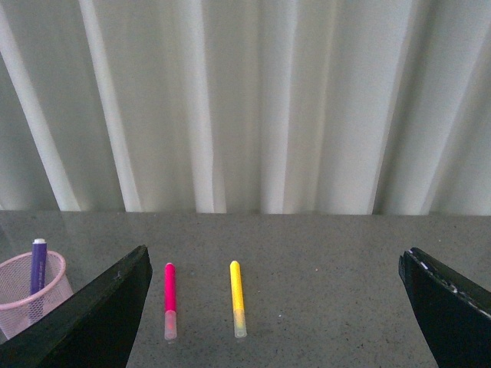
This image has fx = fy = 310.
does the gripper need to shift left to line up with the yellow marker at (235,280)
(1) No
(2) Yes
(2) Yes
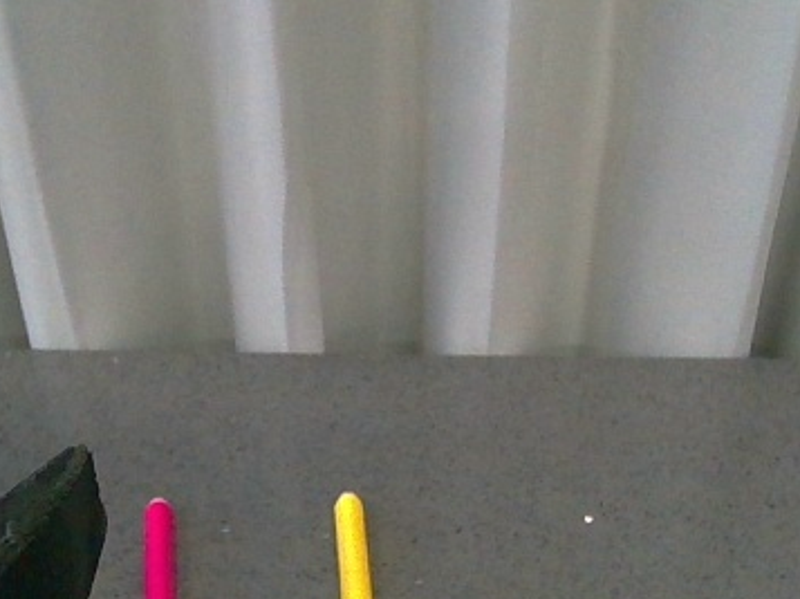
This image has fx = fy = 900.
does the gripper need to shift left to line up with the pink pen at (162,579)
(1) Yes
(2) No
(1) Yes
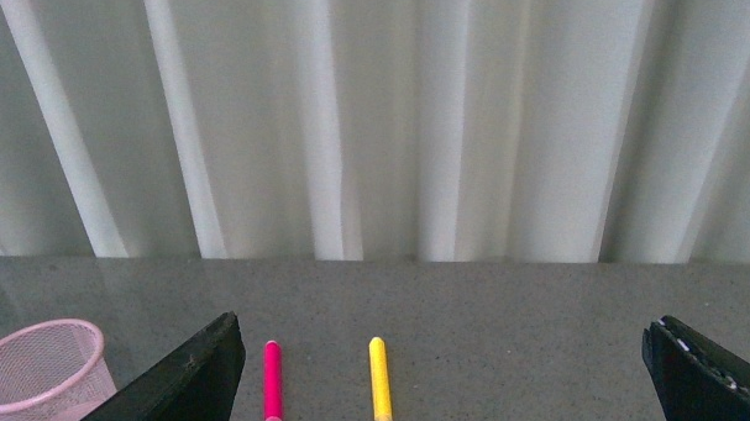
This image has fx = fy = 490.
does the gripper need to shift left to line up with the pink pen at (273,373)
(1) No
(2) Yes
(2) Yes
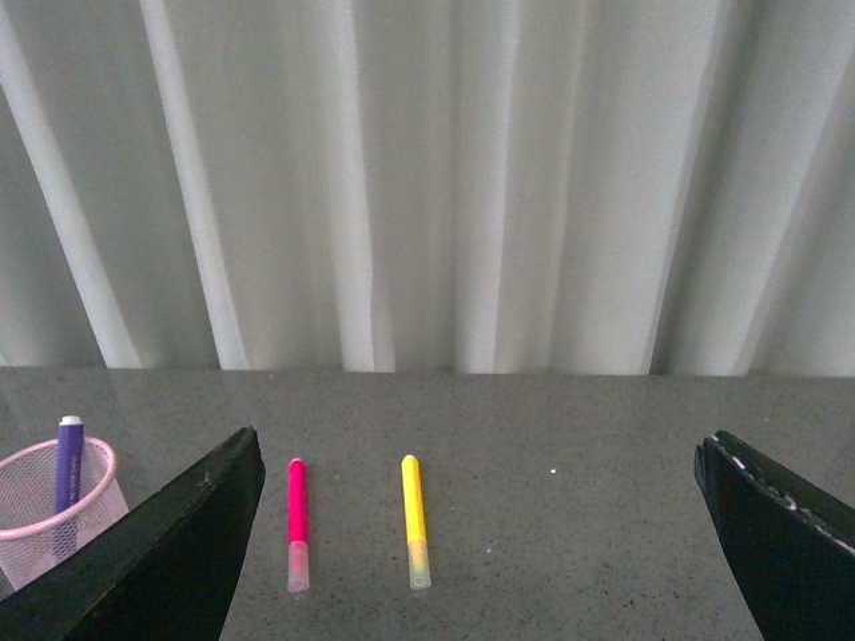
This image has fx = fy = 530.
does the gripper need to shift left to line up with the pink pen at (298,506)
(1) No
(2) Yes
(2) Yes
